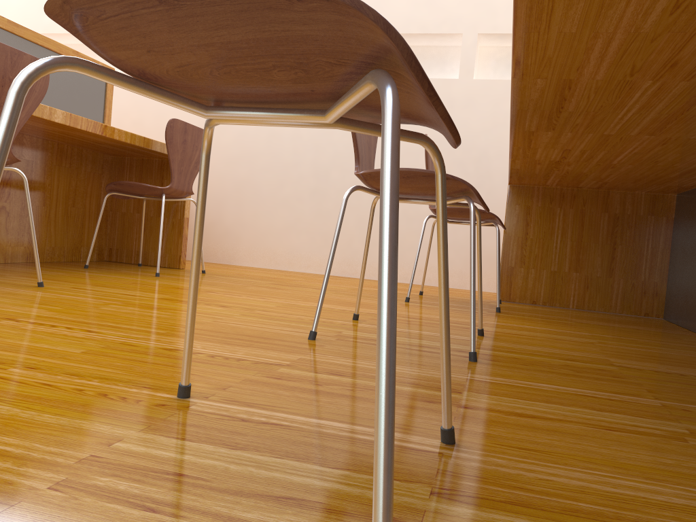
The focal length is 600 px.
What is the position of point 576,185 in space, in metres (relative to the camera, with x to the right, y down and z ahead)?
(1.01, -0.33, 2.66)

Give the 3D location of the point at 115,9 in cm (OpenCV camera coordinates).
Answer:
(-16, -17, 41)

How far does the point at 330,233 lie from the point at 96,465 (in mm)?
3135

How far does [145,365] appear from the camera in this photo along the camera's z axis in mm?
986

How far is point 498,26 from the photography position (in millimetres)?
3417

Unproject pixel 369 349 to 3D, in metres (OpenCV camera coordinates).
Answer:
(0.05, 0.19, 1.31)

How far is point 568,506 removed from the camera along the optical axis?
0.58m

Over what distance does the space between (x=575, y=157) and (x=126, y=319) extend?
143 cm

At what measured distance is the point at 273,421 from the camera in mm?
755

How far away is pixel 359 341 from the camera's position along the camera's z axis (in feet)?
4.59

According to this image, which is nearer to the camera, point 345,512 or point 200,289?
point 345,512

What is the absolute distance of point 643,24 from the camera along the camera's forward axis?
811 mm

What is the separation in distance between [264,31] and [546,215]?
2600mm

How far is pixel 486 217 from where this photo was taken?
2.42 metres

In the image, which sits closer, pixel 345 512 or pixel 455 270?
pixel 345 512

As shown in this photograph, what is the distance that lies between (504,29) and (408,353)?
2704 mm

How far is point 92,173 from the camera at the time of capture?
305 centimetres

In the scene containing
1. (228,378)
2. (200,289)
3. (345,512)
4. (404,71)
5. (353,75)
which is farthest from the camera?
(200,289)

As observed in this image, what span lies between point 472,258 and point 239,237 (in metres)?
2.72

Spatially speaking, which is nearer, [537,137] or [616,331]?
[537,137]

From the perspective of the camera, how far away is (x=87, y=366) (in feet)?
3.09

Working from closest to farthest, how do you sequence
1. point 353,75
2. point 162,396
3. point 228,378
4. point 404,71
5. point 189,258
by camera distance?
point 404,71 → point 353,75 → point 162,396 → point 228,378 → point 189,258

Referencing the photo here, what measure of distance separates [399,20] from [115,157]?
1803 millimetres
